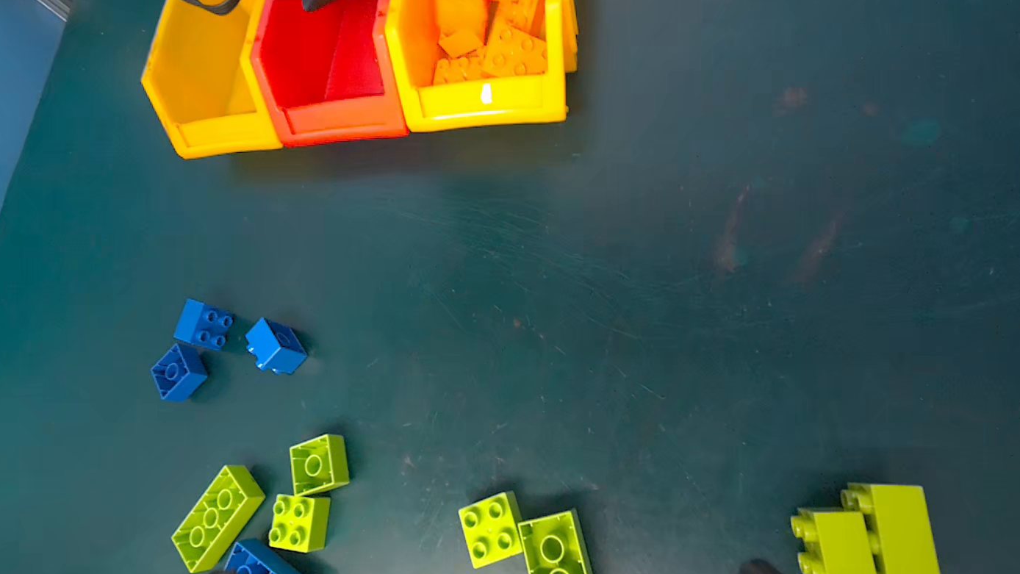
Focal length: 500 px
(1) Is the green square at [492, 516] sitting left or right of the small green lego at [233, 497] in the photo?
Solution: Right.
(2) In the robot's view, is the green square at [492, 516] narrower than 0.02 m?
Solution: No.
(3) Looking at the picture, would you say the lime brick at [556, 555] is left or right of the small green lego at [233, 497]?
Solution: Right.
